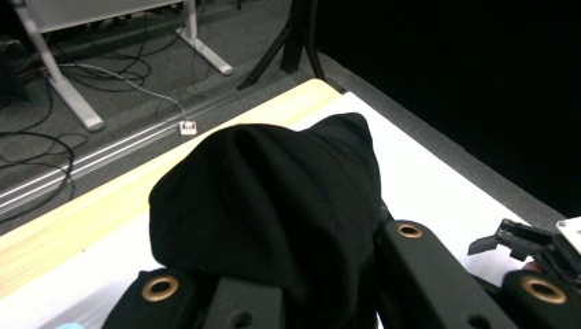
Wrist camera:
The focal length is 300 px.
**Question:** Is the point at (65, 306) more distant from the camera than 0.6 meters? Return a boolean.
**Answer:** False

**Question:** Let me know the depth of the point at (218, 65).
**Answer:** Approx. 1.68 meters.

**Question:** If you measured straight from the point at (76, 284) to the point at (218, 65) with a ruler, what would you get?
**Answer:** Approx. 1.49 meters.

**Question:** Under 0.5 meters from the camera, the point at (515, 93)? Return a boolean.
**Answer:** False

